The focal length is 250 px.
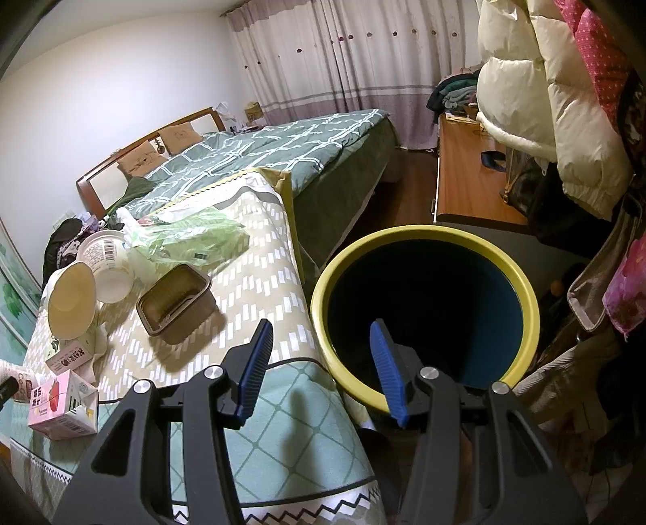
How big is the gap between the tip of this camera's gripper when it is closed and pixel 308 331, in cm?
4.6

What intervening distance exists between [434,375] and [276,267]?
17.6 cm

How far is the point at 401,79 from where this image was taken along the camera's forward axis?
2020 mm

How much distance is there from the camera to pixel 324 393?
0.131 m

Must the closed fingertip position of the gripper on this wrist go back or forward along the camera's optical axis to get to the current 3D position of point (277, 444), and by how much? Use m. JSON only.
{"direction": "back", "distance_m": 0.022}

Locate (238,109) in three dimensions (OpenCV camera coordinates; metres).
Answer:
(-1.154, -2.168, 2.859)

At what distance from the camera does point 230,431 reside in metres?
0.116

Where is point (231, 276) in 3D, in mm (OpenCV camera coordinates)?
(-86, 12, 230)

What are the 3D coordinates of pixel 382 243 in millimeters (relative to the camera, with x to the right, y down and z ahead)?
(76, -26, 300)

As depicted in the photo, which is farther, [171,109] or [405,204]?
[171,109]

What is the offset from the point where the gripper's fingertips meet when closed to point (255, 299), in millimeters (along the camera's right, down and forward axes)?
(-54, -8, 67)

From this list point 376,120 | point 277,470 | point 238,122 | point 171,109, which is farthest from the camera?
point 238,122

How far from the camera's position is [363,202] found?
132.2cm

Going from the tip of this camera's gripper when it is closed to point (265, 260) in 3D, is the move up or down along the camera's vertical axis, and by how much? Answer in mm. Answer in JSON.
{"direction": "up", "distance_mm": 40}

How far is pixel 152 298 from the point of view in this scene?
0.643ft

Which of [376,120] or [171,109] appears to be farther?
[171,109]

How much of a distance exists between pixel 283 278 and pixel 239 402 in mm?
149

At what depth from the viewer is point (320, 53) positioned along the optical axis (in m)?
2.132

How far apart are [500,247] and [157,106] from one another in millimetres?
3116

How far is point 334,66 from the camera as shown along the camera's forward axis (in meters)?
2.211

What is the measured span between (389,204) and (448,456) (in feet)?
6.109

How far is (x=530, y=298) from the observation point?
0.178 meters

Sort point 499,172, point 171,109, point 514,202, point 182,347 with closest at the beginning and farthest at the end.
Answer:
point 182,347 < point 514,202 < point 499,172 < point 171,109

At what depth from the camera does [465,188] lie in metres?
0.598

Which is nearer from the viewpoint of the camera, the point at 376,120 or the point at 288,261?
the point at 288,261

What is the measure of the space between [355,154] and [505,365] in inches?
48.71

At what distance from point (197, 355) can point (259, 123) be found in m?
3.632
